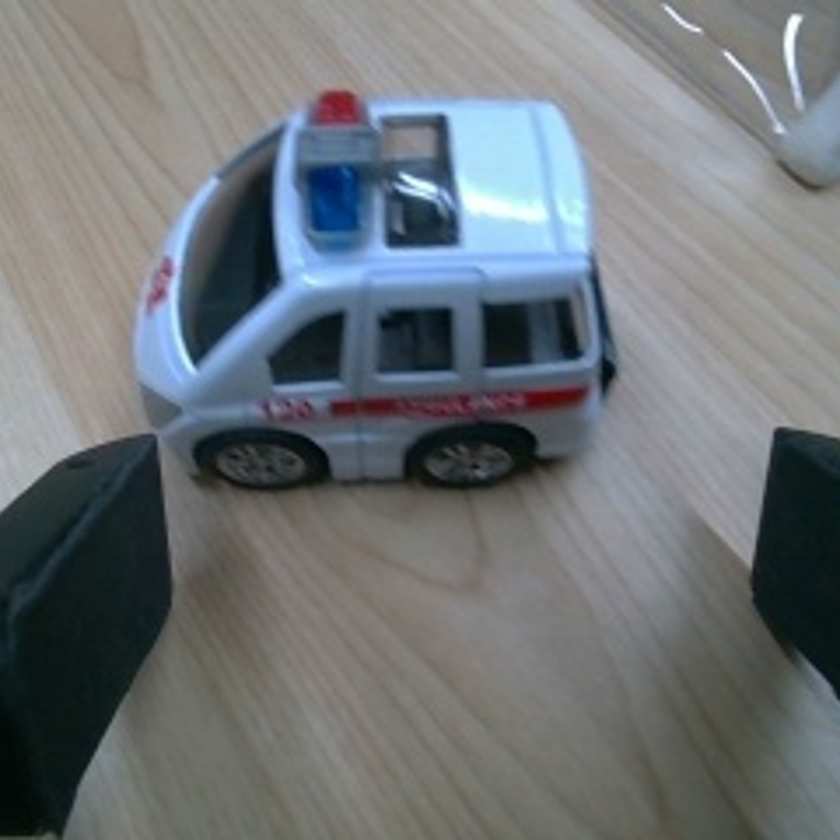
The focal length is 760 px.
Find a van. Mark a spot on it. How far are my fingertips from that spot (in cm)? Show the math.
Where the fingertips would meet: at (458, 464), depth ≈ 11.2 cm
Van: at (383, 292), depth ≈ 8.4 cm
Ahead = object depth - fingertip depth = 8.4 - 11.2 = -2.8 cm
Right of the fingertips ≈ -1.0 cm
Down from the fingertips ≈ -2.1 cm
Distance = sqrt(ahead^2 + right^2 + down^2) = sqrt((-2.8)^2 + (-1.0)^2 + (-2.1)^2) = 3.6 cm
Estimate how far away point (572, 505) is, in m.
0.110
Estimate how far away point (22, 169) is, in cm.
14.3
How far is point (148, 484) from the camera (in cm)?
8.3
